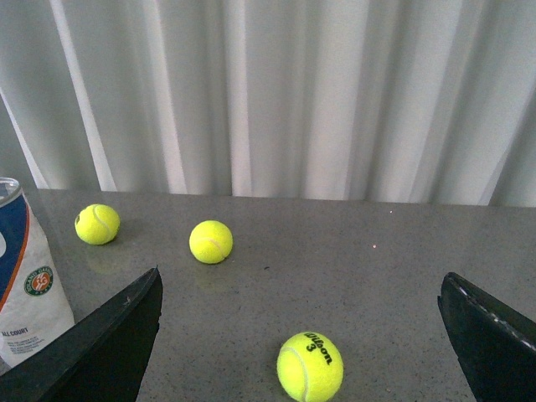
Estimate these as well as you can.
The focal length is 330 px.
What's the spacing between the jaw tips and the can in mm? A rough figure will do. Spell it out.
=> Three hundred twenty-six millimetres
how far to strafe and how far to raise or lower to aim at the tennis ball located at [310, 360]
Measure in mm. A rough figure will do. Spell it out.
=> Right: thirty-two millimetres, then down: two hundred seventeen millimetres
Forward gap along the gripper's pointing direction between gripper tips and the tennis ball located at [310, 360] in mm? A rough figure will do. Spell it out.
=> One hundred twenty-four millimetres
